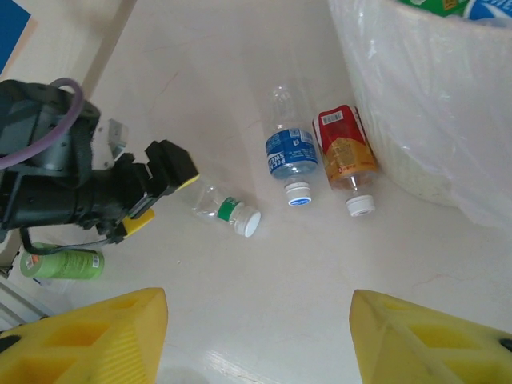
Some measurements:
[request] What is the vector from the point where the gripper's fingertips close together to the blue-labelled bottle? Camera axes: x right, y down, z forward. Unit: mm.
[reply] (43, -88, 293)
